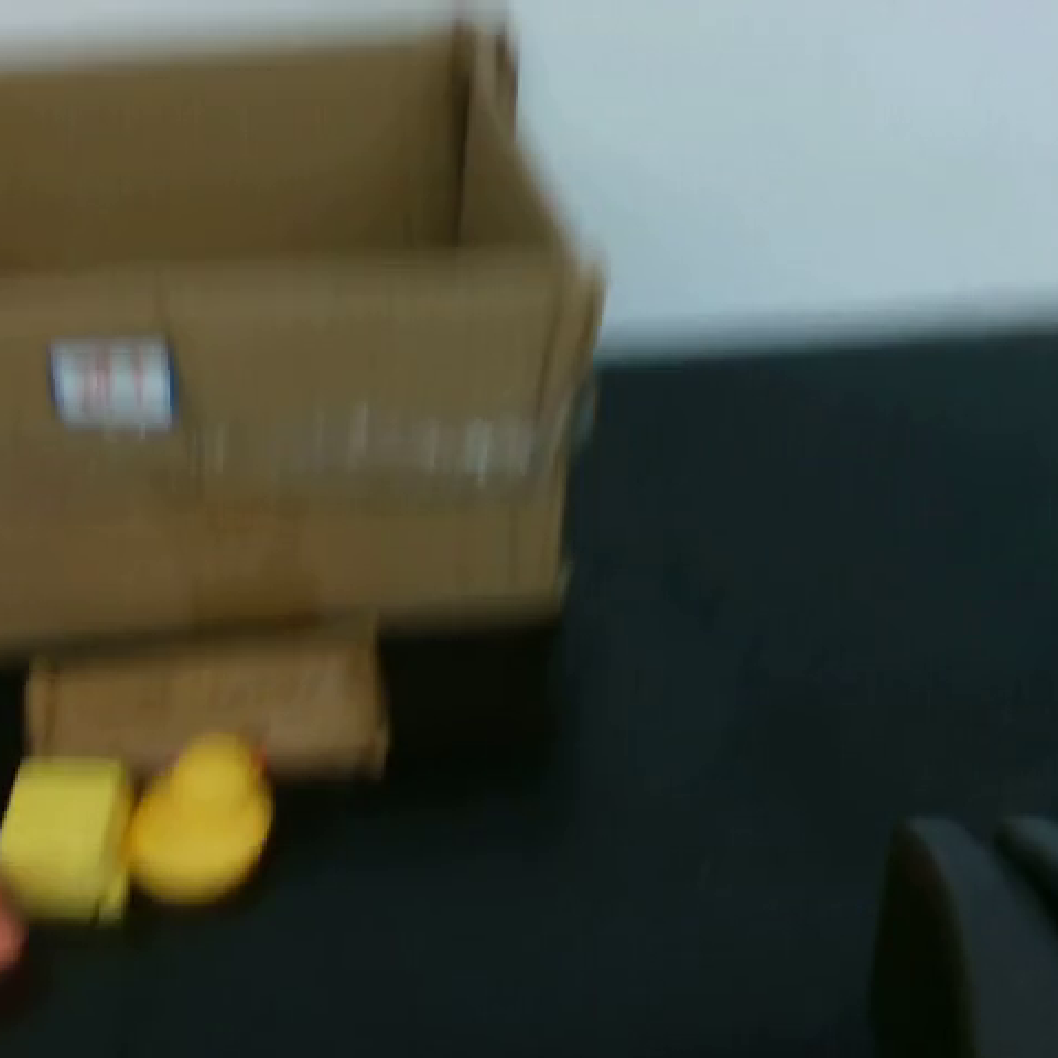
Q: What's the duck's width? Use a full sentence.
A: In reality, the duck is 4.8 centimetres wide.
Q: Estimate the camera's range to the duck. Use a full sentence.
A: From where the picture was taken, the duck is about 46.3 centimetres away.
